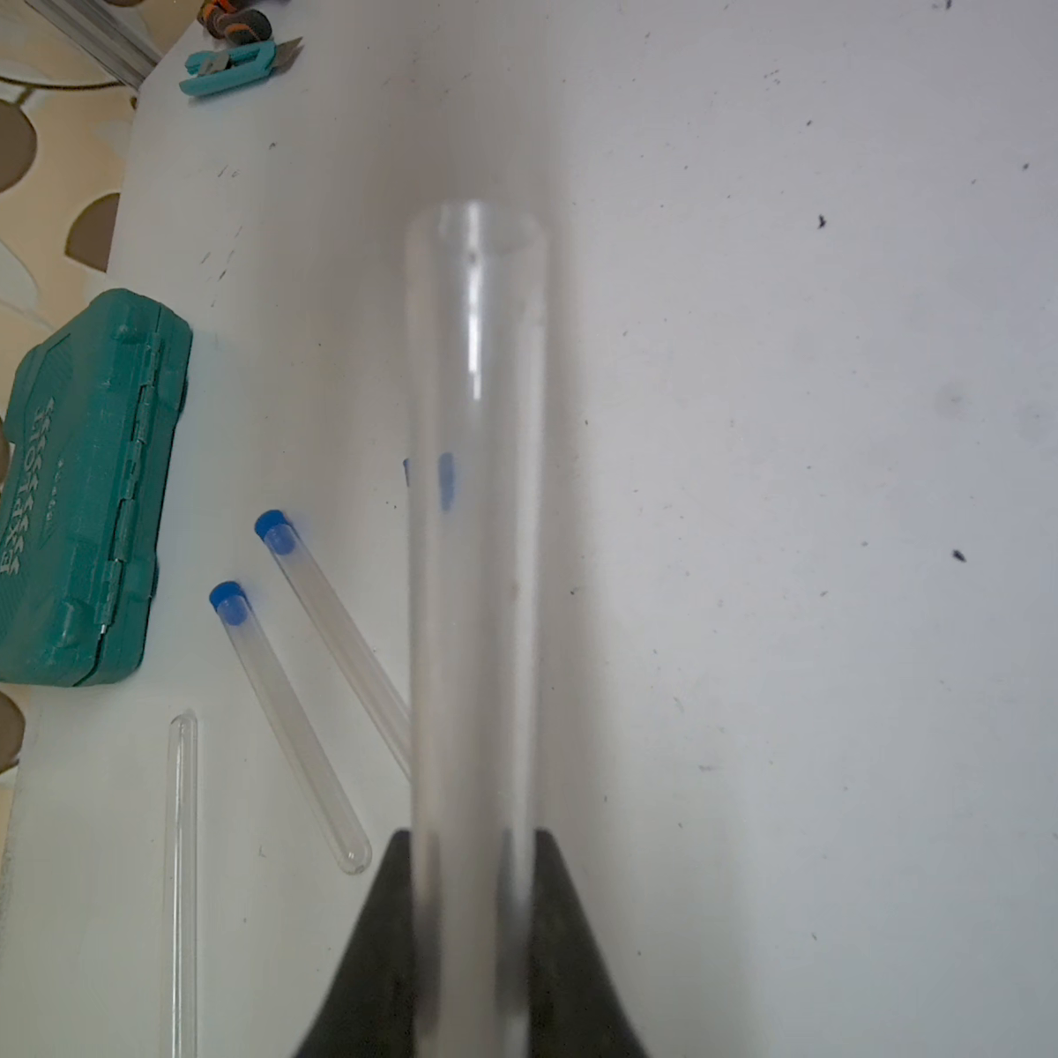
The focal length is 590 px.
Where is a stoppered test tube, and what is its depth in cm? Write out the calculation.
Location: (290, 725)
Opposite edges: (222, 584), (362, 871)
Size in pixels = √((362 - 222)² + (871 - 584)²) = 319 px
Physical size ≈ 15.6 cm
Distance = focal length × physical size / size in pixels = 590 × 15.6 / 319 = 28.9 cm
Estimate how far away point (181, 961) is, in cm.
29.0
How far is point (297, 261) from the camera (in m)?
0.36
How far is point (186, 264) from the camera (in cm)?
46.1
